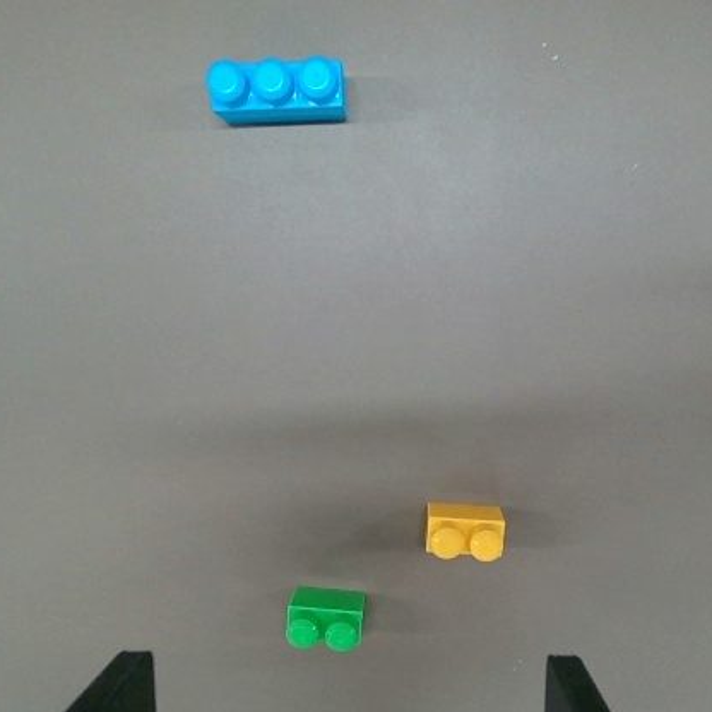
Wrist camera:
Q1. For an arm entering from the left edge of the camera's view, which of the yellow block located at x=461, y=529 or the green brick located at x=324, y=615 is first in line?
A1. The green brick

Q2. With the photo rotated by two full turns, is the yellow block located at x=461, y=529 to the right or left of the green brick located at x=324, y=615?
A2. Right

